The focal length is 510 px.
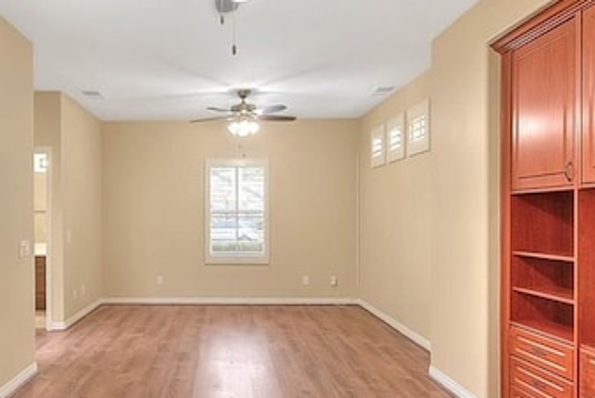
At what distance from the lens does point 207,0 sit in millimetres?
3512

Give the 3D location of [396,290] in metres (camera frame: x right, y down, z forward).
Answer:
(1.16, 1.15, 6.64)

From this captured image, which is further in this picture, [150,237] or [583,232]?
[150,237]

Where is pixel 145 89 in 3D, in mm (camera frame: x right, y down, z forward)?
(-1775, -1266, 5785)

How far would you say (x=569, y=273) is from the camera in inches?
150

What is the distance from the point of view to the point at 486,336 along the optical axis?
3.73 metres

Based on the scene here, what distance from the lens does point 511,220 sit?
3674mm

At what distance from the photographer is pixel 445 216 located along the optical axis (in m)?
4.38

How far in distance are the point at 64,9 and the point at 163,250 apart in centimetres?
479

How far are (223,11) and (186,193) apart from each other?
5234mm

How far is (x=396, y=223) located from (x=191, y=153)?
3243 mm

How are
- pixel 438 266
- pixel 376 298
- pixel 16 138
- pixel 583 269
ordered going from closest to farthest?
1. pixel 583 269
2. pixel 16 138
3. pixel 438 266
4. pixel 376 298

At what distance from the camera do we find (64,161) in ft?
19.0

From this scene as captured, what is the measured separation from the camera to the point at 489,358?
371 centimetres

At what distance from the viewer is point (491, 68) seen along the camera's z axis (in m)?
3.82

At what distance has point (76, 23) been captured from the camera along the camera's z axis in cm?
375

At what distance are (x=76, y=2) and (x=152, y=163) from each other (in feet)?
14.9

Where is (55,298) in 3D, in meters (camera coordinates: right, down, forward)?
(-2.90, 1.18, 5.66)

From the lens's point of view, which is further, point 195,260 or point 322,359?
point 195,260

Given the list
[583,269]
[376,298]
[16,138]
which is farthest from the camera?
[376,298]

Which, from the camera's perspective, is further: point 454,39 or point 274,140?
point 274,140

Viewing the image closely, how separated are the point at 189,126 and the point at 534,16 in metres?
5.40

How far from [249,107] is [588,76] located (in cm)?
361
